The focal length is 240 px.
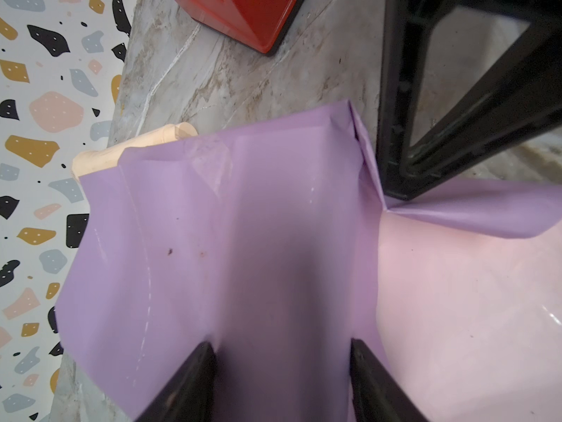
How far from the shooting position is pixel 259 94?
0.21m

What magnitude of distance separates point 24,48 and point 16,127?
0.10 metres

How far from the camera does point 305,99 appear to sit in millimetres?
181

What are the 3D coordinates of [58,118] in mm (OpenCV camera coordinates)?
(-351, -135, 380)

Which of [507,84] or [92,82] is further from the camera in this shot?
[92,82]

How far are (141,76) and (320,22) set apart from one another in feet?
0.96

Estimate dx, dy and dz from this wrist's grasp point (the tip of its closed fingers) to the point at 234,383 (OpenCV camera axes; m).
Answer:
(-0.017, 0.001, -0.011)

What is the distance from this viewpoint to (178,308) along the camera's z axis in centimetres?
10.8

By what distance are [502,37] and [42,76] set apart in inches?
21.00

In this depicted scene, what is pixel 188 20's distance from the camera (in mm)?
297

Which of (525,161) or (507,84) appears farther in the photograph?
(525,161)

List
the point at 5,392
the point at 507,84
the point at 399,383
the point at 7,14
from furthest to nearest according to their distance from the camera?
1. the point at 5,392
2. the point at 7,14
3. the point at 399,383
4. the point at 507,84

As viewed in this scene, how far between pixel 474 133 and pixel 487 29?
0.09 m

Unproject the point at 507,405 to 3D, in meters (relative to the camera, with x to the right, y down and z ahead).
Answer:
(0.097, 0.078, 0.095)

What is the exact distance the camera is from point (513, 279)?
102 millimetres

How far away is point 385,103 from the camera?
7.2 cm

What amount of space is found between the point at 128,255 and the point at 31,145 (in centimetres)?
38.5

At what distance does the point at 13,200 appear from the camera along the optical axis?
0.35m

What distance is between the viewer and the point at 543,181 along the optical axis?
102mm

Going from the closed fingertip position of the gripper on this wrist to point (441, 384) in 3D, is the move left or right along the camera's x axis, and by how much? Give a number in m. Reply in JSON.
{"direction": "right", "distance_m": 0.077}

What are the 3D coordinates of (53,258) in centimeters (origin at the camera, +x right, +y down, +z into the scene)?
(-38.3, 7.5, 39.3)

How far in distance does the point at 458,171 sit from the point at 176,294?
4.97 inches

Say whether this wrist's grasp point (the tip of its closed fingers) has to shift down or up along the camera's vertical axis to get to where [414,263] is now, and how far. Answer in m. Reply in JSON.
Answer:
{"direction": "up", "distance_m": 0.029}

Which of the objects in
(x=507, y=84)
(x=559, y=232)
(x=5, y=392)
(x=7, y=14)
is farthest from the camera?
(x=5, y=392)

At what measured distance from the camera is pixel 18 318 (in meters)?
0.37

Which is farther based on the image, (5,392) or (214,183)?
(5,392)

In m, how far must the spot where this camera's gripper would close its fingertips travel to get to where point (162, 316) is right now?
0.06
